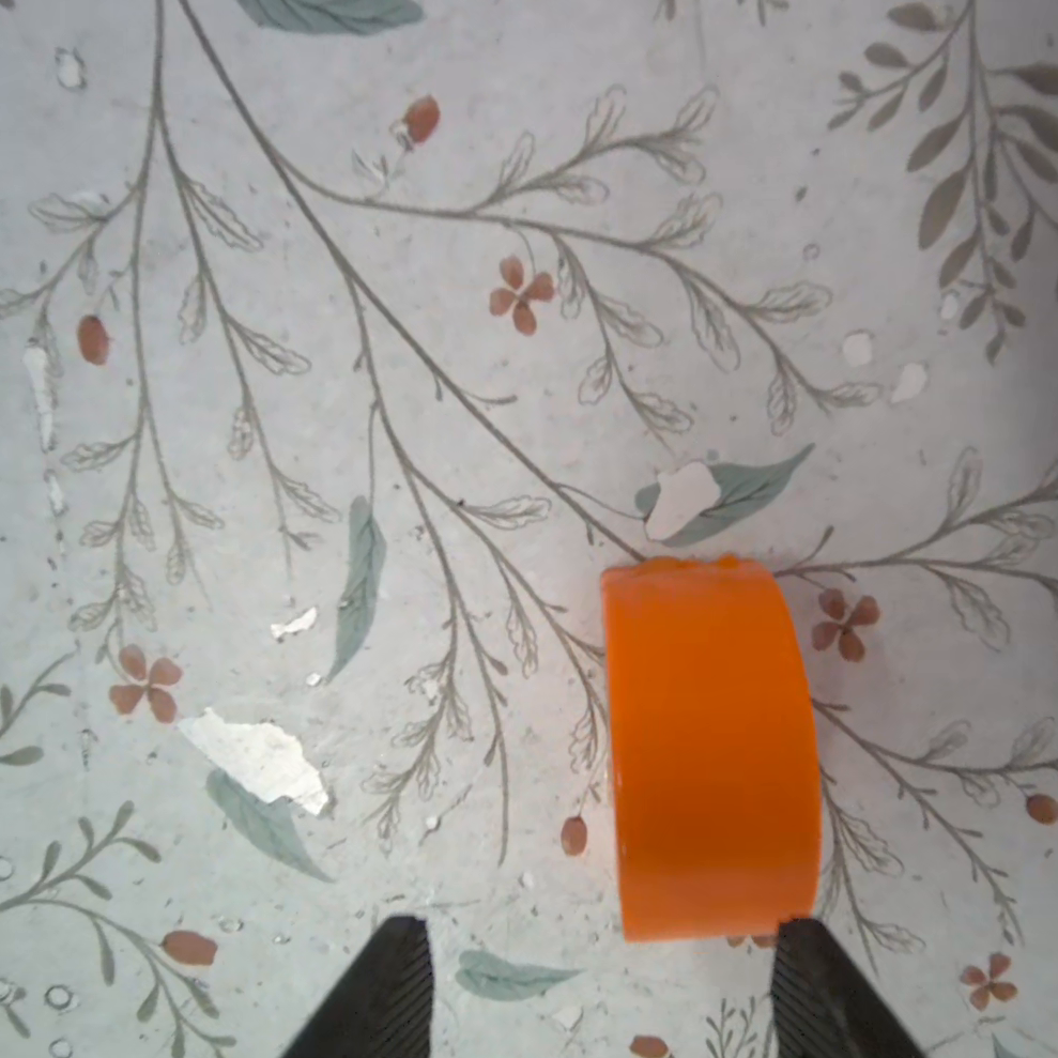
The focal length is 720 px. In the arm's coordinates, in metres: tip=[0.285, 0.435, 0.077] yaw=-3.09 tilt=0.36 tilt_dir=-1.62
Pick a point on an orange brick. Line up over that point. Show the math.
Orange brick: pixel (710, 752)
Where the gripper would land: (594, 781)
Gap right in the image: about 0.017 m
Gap up in the image: about 0.020 m
Image right, in the arm's axes = (cos(yaw), sin(yaw)) = (cos(-3.09), sin(-3.09)) = (-0.999, -0.052)
Image up, in the arm's axes = (-sin(yaw), cos(yaw)) = (0.052, -0.999)
Move = gap right * image right + gap up * image up = 0.017 * (-0.999, -0.052) + 0.020 * (0.052, -0.999) = (-0.016, -0.021) m
Target = tip + move = (0.285, 0.435) + (-0.016, -0.021) = (0.269, 0.414) m
Length of the move = sqrt((-0.016)^2 + (-0.021)^2) = 0.026 m
Lined up before moving (within 0.02 m)? 0.026 >= 0.02, so no
